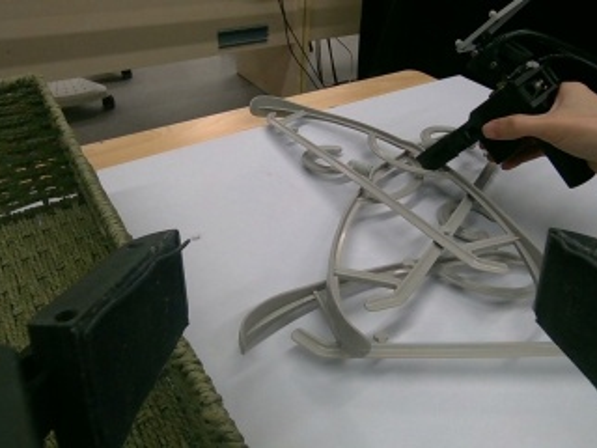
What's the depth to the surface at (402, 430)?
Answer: around 0.238 metres
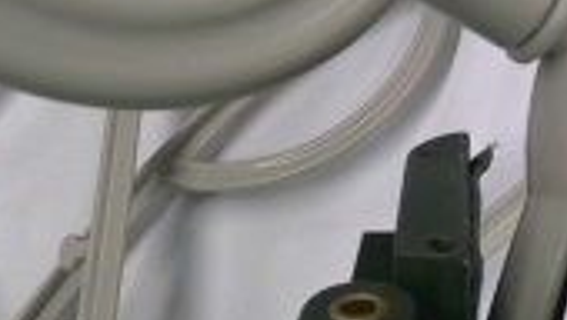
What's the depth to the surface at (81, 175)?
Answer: around 0.264 metres
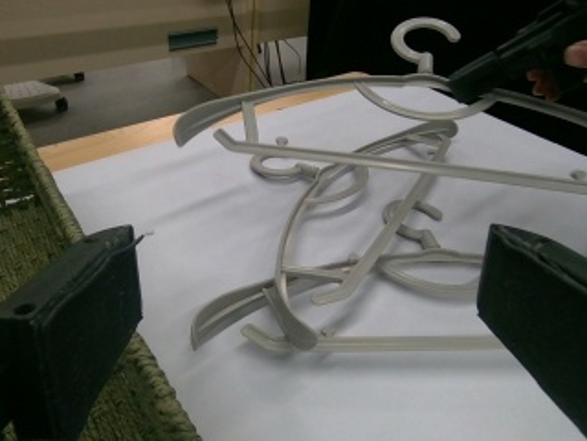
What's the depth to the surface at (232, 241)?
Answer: around 0.357 metres
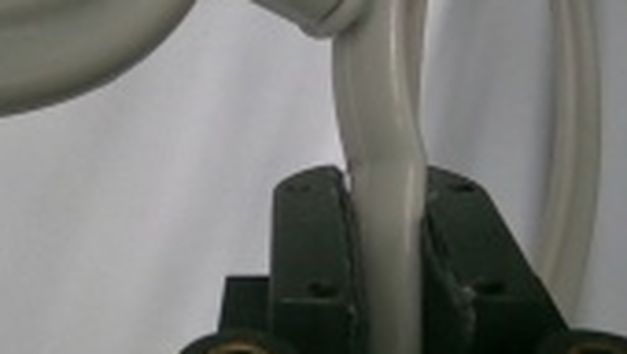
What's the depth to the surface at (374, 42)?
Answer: around 0.081 metres
